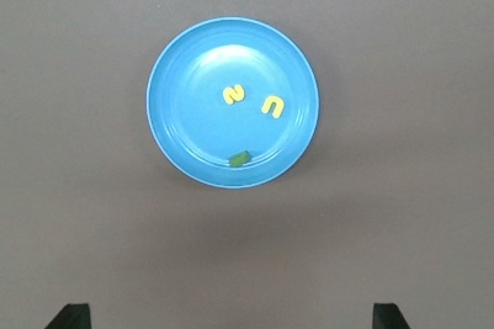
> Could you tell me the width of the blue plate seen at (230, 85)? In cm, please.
19.7 cm
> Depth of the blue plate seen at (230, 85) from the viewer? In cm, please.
56.2 cm
